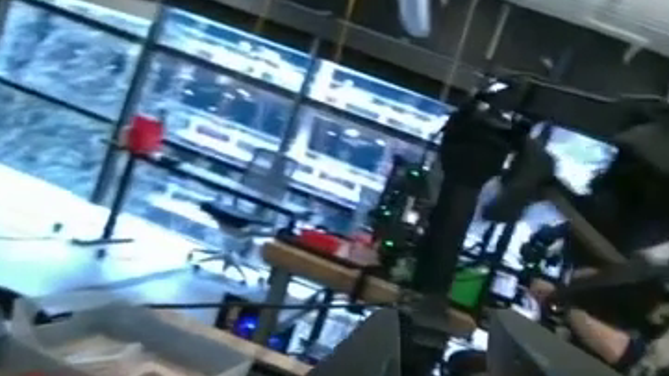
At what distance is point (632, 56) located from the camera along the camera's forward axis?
4.502 metres

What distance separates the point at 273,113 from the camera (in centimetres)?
501.4

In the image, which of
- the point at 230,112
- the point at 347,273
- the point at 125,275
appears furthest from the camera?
the point at 230,112

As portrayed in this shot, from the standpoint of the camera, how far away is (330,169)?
491.7cm

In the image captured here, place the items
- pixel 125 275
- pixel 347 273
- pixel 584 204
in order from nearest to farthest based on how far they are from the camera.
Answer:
1. pixel 584 204
2. pixel 347 273
3. pixel 125 275

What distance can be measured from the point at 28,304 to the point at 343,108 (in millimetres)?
4407

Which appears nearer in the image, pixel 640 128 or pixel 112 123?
pixel 640 128

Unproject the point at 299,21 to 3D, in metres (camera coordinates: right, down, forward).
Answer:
(-0.265, -1.329, 4.983)

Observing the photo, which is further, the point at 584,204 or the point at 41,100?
the point at 41,100

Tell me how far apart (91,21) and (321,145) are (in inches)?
85.92

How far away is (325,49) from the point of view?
4953 mm

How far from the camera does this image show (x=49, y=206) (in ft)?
16.666

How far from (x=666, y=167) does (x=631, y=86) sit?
465.1 cm

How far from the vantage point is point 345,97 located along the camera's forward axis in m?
4.916

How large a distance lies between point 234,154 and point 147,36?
121.5cm

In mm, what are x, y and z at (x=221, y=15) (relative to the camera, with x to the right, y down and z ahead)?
(-899, -1390, 5110)

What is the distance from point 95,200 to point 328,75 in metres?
2.201

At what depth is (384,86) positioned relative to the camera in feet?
15.980

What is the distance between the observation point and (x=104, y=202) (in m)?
5.189

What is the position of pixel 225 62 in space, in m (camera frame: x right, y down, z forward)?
(-0.870, -1.015, 5.088)

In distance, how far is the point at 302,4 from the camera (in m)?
4.983

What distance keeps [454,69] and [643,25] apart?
1402 millimetres

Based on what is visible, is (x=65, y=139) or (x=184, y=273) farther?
(x=65, y=139)
